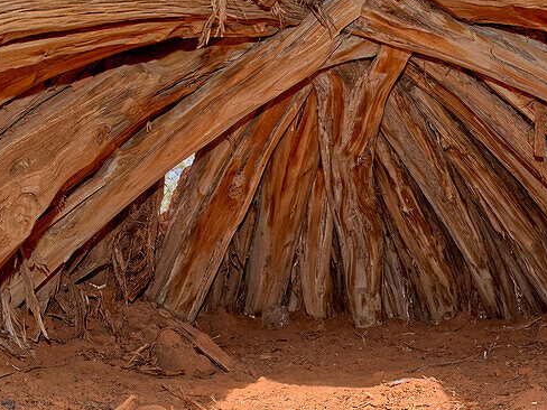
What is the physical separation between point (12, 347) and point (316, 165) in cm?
236

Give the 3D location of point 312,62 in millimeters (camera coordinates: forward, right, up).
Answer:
(4487, 211, 765)

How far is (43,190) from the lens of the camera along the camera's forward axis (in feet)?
13.2

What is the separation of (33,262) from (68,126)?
85 cm

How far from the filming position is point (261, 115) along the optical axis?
5083mm

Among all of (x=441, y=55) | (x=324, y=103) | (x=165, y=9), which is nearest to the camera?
(x=165, y=9)

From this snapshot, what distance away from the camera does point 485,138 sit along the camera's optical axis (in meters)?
4.96

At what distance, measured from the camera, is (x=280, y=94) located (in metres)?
4.80

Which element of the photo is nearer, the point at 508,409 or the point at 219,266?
the point at 508,409

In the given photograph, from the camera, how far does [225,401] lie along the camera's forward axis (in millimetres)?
4289

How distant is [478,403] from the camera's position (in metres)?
4.12

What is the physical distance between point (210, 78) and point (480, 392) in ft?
7.22

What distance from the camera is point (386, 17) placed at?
168 inches

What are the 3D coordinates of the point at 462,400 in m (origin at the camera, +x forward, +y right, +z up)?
(4.21, 0.97, -1.00)

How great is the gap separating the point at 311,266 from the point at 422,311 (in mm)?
1001

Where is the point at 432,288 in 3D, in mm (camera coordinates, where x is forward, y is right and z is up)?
(6321, 1217, -640)

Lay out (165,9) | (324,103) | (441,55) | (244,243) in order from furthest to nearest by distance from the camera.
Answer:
(244,243)
(324,103)
(441,55)
(165,9)

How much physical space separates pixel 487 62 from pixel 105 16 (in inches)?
74.2

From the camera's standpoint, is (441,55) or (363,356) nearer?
(441,55)

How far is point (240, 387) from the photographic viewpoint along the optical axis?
15.0 ft

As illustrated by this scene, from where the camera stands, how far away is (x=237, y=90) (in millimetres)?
4497

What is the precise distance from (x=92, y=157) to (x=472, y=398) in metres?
2.27

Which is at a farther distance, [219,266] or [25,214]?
[219,266]
